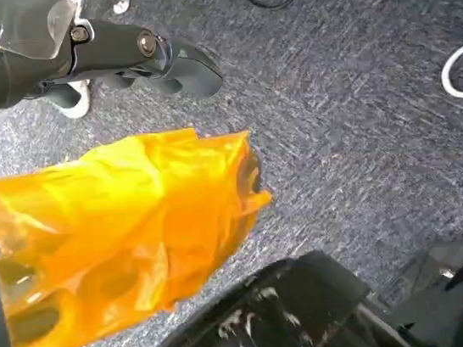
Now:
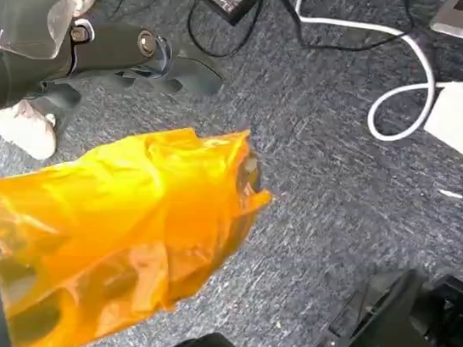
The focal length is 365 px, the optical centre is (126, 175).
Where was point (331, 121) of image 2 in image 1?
[396, 77]
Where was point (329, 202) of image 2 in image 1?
[387, 165]
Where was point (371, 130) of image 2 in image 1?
[445, 86]
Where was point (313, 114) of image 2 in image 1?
[375, 70]
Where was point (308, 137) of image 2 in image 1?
[367, 94]
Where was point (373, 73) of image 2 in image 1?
[453, 21]
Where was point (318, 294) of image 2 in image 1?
[367, 263]
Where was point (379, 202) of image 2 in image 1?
[447, 166]
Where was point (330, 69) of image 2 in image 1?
[400, 18]
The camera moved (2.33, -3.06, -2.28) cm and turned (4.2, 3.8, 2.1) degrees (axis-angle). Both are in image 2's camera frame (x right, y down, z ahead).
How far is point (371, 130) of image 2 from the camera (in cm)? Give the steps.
Same point in image 1: (445, 86)
Lens distortion: too large to triangulate
Depth ≈ 55.1 cm
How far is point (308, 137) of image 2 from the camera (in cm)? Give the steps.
Same point in image 1: (367, 94)
Lens distortion: small
With the camera's turn undone = (367, 94) rotated by (-4.2, -3.8, -2.1) degrees = (328, 116)
Parallax in y = 116 - 137 = -21 px
Pixels from centre = 116 - 175 = -59 px
Depth = (focal length * move down - pixels from centre * move ahead) / parallax = (365 * (-3.06) - (-59) * (-2.28)) / (-21) = (-1116.9 - 134.52) / (-21) = -1251.42 / (-21) = 59.6 cm
